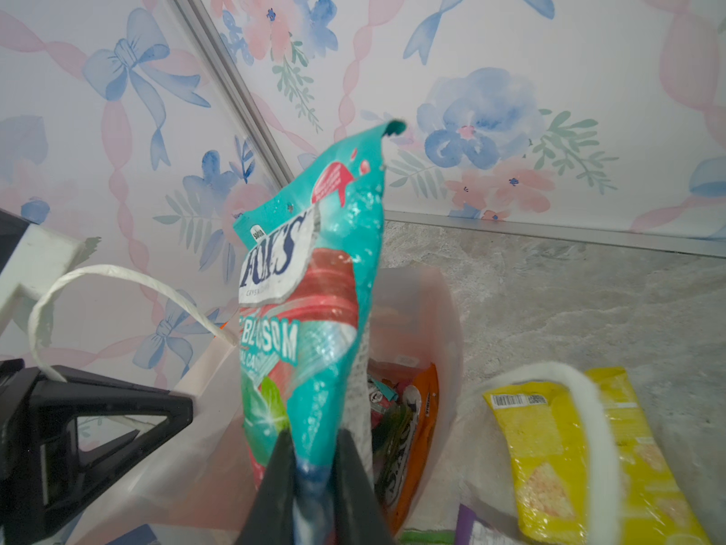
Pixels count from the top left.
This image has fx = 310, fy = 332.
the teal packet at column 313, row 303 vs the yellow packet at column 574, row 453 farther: the yellow packet
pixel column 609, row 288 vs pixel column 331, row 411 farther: pixel column 609, row 288
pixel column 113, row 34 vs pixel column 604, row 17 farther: pixel column 113, row 34
